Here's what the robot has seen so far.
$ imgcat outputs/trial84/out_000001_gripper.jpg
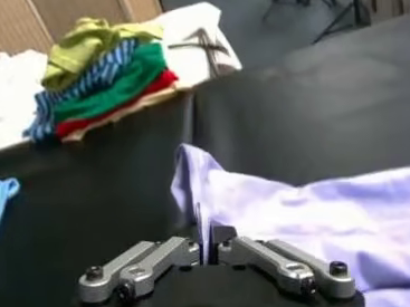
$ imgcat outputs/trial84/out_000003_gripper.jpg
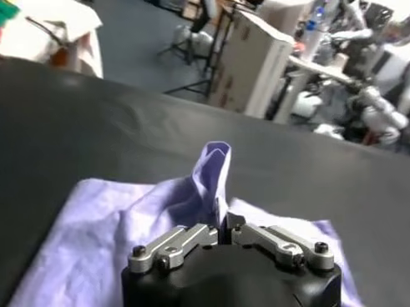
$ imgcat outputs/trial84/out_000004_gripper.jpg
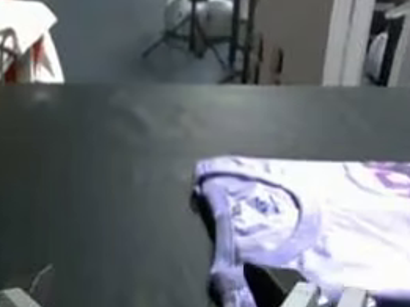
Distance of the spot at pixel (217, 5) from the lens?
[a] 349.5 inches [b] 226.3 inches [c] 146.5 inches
c
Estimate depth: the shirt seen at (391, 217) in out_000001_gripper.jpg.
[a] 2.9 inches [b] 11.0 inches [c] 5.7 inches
b
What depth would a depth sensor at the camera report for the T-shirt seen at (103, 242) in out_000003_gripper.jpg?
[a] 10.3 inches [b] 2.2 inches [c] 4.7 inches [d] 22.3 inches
a
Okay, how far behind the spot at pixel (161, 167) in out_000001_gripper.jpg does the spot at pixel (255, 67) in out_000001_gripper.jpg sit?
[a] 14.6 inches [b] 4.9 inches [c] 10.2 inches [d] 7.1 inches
b
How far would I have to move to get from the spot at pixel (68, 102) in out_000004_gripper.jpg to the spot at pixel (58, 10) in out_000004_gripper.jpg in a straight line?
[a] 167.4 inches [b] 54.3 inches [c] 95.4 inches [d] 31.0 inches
a
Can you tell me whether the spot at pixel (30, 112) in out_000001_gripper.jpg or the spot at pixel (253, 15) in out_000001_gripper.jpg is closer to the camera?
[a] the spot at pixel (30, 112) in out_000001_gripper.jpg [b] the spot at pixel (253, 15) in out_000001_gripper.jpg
a
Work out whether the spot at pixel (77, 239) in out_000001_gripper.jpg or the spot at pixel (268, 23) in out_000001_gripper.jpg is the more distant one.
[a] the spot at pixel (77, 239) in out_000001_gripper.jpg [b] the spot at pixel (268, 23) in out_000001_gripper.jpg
b
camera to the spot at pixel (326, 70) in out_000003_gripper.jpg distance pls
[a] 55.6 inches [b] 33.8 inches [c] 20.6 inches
a
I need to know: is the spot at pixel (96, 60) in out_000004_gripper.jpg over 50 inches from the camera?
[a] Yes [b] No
a
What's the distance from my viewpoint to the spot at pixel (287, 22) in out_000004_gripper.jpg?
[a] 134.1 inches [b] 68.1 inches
b
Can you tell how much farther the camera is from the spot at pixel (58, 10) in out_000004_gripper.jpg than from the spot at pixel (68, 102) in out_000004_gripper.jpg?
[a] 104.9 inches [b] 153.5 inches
b
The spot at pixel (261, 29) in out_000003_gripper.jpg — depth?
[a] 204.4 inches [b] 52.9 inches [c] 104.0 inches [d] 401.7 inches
b
